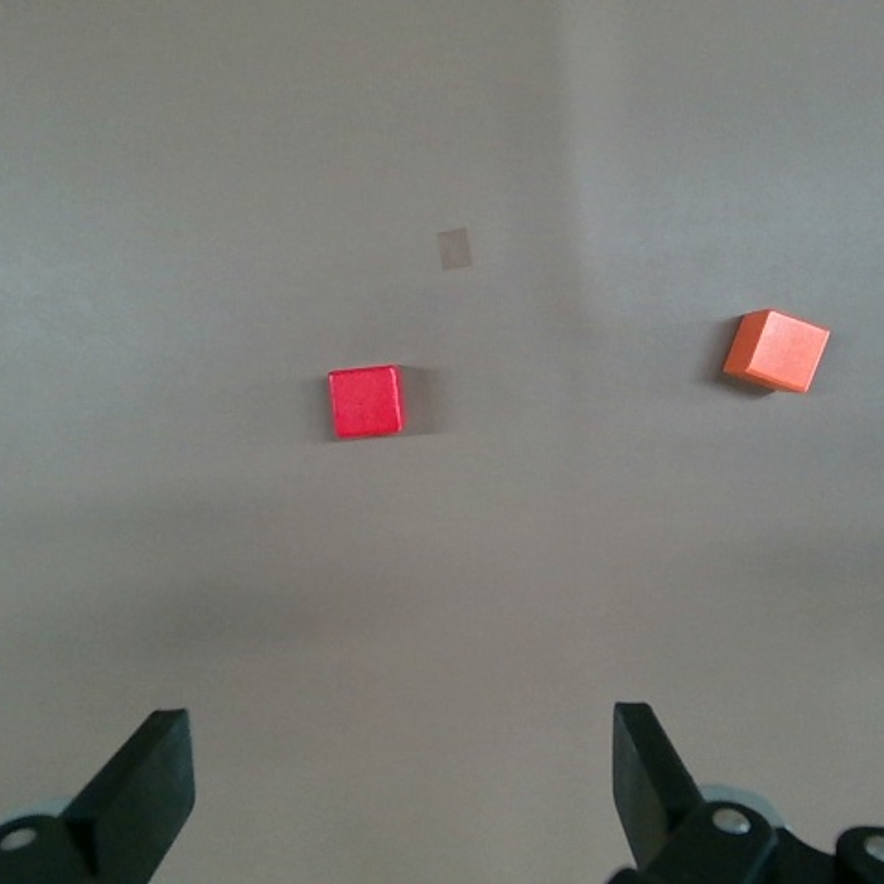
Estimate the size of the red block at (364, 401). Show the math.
Physical size ≈ 5.2 cm
Edge pixels: (332, 404), (402, 398)
Apparent size = √((402 - 332)² + (404 - 398)²) = 70 px
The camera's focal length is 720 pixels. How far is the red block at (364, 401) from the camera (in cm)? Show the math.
Depth = focal length × physical size / apparent size = 720 × 5.2 / 70 = 53.5 cm
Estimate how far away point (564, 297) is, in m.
0.564
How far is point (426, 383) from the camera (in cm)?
57.3
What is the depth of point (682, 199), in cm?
55.4
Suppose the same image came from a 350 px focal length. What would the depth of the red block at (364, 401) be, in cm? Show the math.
Depth = focal length × physical size / apparent size = 350 × 5.2 / 70 = 26.0 cm
